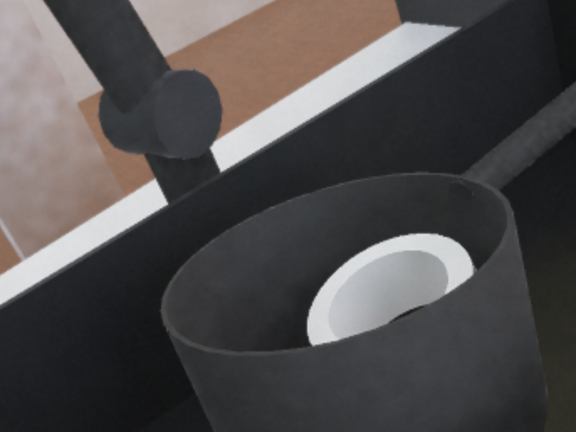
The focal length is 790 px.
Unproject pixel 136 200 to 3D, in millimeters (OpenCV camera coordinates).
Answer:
(-204, -20, 1055)

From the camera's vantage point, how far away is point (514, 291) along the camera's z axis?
0.398 metres

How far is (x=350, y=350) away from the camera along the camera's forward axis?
0.354 meters

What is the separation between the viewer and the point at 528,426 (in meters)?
0.414

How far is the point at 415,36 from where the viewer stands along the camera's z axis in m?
1.198

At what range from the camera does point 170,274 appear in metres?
0.632

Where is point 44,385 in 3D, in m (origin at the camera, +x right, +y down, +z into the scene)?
(-0.192, 0.134, 0.606)

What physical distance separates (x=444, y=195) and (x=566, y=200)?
0.284 metres

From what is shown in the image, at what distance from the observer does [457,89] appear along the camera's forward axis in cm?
72.1

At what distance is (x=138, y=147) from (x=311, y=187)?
0.172 m

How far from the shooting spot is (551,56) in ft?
2.510

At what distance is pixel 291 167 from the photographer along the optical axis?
659 millimetres
